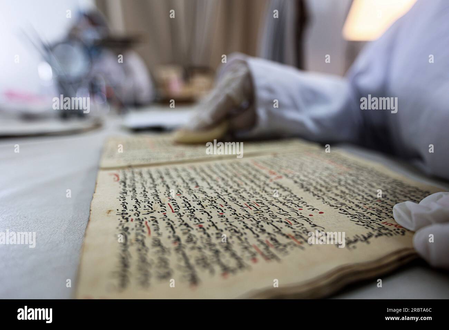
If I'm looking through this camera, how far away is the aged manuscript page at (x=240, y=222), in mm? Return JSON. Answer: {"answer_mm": 194}
